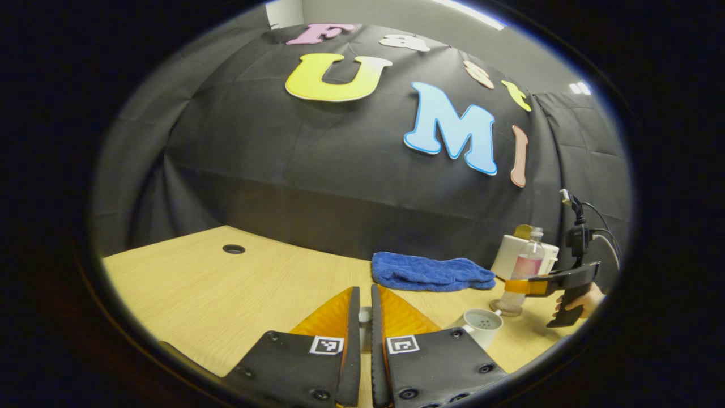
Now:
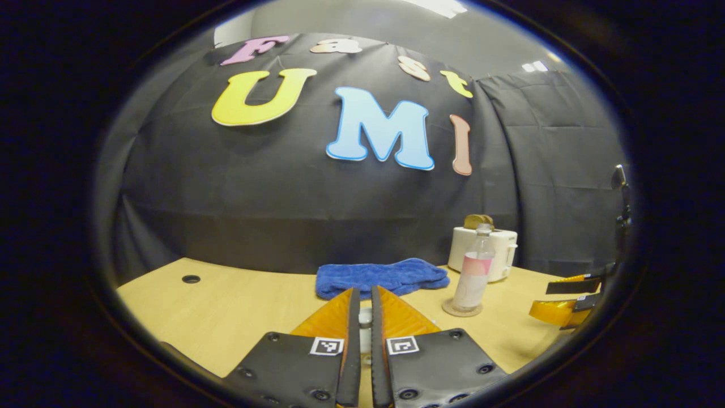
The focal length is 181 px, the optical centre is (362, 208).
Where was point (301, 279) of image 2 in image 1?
[354, 263]
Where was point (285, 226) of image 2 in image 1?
[350, 207]
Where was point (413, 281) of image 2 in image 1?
[466, 279]
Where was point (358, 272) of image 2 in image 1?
[414, 264]
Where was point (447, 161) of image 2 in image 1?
[507, 170]
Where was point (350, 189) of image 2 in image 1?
[421, 180]
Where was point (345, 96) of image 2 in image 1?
[422, 91]
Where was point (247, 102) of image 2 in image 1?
[324, 80]
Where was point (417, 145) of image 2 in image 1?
[484, 149]
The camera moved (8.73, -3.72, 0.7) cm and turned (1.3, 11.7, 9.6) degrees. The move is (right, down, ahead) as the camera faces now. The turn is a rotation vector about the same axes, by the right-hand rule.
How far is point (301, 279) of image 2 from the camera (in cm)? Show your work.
In image 1: (354, 263)
Lens distortion: too large to triangulate
Depth by eye ≈ 47.0 cm
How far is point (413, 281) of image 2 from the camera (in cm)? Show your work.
In image 1: (466, 279)
Lens distortion: too large to triangulate
Depth by eye ≈ 43.8 cm
